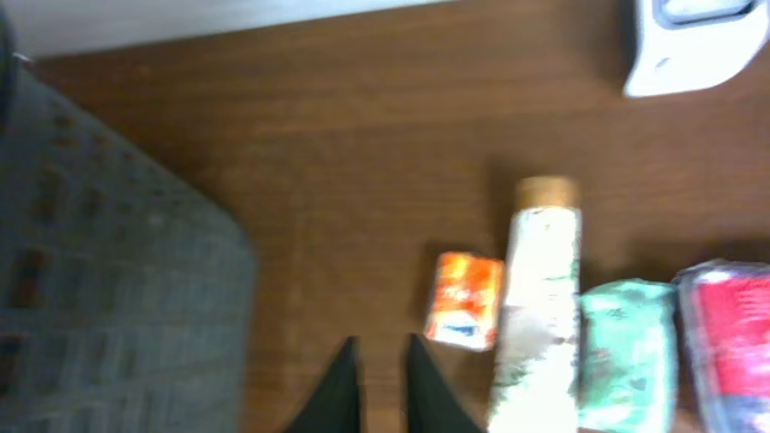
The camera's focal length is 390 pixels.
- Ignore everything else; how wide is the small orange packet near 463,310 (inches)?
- About 2.2in, judging by the image.
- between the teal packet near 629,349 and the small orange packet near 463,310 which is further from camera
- The small orange packet, I'd say.
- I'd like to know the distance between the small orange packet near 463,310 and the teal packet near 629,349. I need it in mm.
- Roughly 122mm.
